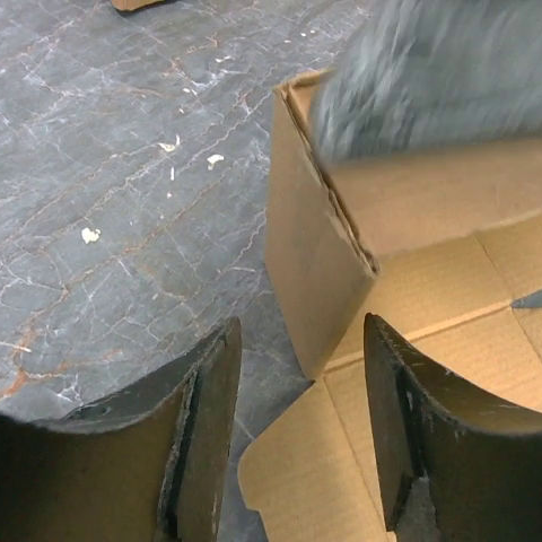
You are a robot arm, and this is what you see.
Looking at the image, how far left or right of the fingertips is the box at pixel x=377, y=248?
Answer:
right 1.8 cm
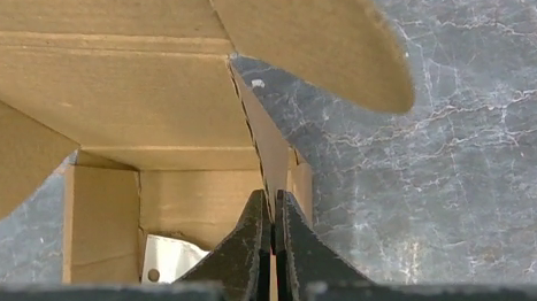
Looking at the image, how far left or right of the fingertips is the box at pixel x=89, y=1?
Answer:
left 3.8 cm
